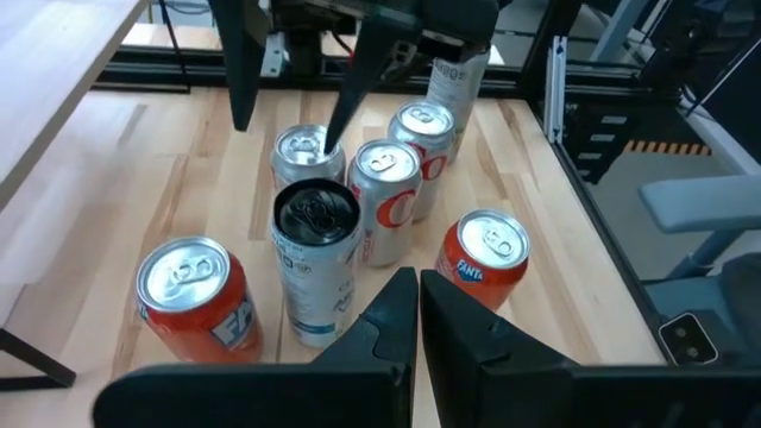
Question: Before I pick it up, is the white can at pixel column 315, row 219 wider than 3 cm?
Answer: yes

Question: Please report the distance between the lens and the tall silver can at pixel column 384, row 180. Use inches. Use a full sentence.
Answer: The z-distance from the camera to the tall silver can at pixel column 384, row 180 is 12.2 in.

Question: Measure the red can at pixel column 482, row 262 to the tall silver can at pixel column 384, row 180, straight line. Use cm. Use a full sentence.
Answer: The real-world distance between the red can at pixel column 482, row 262 and the tall silver can at pixel column 384, row 180 is approximately 10.0 cm.

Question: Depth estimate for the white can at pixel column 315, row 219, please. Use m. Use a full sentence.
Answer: In this image, the depth of the white can at pixel column 315, row 219 is roughly 0.234 m.

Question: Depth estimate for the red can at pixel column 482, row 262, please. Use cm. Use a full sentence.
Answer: The camera is separated from the red can at pixel column 482, row 262 by 27.0 cm.

